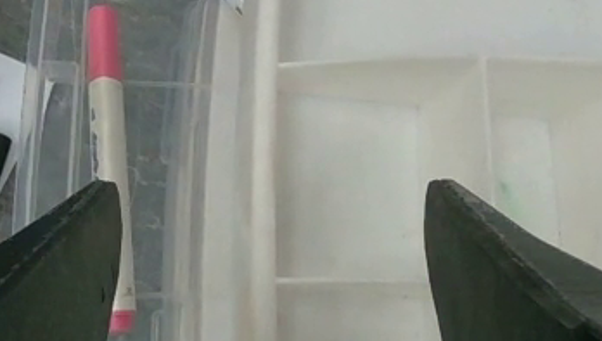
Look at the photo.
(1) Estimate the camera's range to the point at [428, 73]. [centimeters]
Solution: Depth: 22.1 centimeters.
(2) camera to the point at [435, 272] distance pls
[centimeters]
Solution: Estimated at 14.2 centimeters.
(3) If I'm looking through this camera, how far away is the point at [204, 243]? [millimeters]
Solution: Close to 294 millimeters.
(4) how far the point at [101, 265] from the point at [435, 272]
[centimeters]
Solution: They're about 6.1 centimeters apart.
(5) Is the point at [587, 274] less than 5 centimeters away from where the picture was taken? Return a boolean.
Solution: False
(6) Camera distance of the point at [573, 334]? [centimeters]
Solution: I'd estimate 7.7 centimeters.
